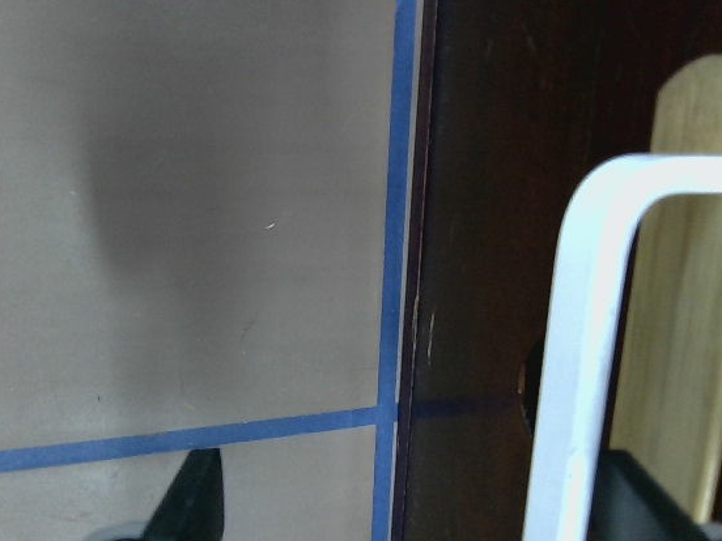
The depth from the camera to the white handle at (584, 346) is 13.0 cm.
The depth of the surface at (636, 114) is 18.0 cm.
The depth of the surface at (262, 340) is 28.3 cm.
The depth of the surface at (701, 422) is 13.5 cm.
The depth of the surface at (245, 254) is 27.1 cm.
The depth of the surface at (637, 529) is 12.0 cm.
